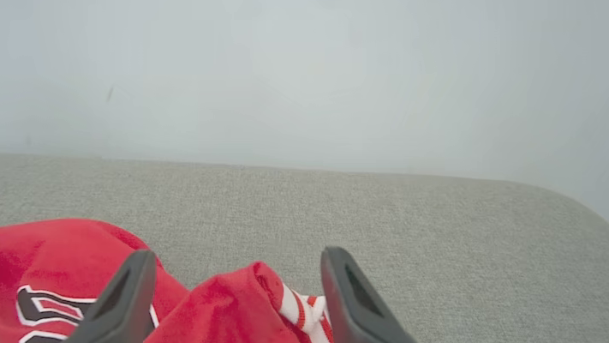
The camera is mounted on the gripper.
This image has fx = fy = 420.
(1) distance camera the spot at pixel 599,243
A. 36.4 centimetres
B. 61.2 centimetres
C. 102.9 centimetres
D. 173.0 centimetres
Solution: A
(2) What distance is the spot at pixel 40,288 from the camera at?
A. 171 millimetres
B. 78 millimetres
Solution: A
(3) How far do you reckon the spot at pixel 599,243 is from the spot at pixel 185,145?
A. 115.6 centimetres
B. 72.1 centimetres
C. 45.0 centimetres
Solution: C
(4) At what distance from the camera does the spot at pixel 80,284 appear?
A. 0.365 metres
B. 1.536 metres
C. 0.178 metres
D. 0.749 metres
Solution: C
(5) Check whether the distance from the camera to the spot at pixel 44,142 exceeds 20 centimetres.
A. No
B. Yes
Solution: B
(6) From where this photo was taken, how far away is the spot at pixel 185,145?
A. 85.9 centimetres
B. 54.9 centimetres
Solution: B
